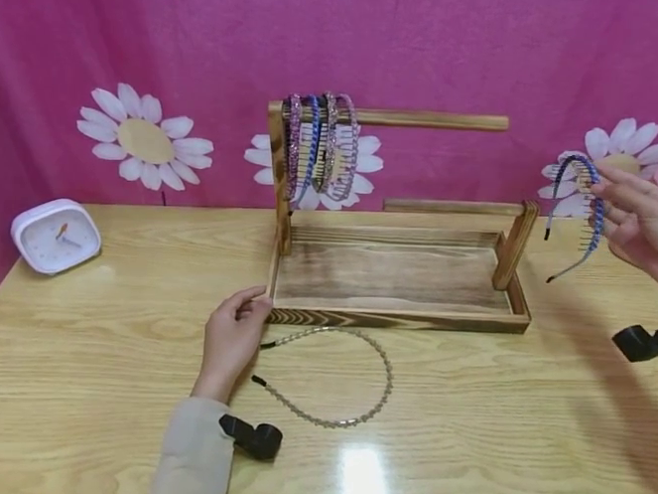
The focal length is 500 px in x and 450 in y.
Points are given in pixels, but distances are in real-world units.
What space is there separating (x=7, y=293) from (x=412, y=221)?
540 mm

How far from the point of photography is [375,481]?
18.80 inches

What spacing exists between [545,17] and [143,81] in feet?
1.485

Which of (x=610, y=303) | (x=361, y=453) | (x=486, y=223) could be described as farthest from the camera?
(x=486, y=223)

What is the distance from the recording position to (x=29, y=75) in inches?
22.37

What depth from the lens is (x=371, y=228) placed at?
0.679m

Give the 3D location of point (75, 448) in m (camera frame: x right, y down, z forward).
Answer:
(-0.241, 0.211, 0.487)

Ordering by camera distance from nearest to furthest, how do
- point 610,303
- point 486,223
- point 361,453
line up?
point 361,453 → point 610,303 → point 486,223

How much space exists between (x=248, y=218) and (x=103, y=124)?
24.3 centimetres

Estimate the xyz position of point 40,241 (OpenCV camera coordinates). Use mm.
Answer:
(-358, -8, 607)

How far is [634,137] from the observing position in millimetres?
634

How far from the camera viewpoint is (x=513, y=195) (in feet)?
2.322

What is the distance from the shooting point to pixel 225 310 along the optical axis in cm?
54.3

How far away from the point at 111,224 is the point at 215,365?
0.342 m

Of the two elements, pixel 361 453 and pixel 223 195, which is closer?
pixel 361 453

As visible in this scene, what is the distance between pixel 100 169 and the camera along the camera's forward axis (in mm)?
681

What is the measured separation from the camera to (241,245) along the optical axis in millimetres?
688

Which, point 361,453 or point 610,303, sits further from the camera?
point 610,303

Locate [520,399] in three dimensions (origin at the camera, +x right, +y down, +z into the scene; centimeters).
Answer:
(19.5, 17.1, 53.3)

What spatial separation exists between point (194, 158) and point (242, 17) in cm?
21.9

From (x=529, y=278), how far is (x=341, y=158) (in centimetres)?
33.0

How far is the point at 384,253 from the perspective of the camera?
67.2cm
